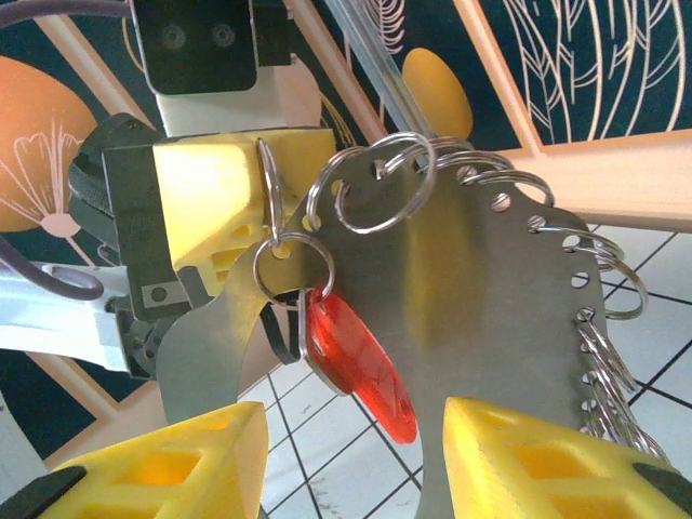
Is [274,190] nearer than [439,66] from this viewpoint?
Yes

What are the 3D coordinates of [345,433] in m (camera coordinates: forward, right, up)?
(0.525, 0.000, -0.208)

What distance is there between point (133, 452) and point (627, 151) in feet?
1.921

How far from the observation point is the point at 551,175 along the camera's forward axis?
627 mm

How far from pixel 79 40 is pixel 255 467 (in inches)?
31.25

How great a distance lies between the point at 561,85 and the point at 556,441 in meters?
0.559

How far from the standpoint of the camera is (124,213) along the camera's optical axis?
0.520 ft

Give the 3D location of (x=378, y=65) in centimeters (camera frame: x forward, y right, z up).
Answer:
(78.7, 6.2, 36.8)

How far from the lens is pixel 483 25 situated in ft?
1.823

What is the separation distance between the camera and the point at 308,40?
76.4 cm

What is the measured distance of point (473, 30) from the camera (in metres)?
0.577

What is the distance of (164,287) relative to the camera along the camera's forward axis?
0.168 m

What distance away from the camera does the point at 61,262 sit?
2.282 feet

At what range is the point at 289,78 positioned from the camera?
0.764 meters

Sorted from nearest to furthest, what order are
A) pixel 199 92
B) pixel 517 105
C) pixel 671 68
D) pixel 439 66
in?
pixel 199 92, pixel 671 68, pixel 517 105, pixel 439 66

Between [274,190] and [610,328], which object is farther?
[610,328]

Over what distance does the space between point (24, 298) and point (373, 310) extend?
27.3cm
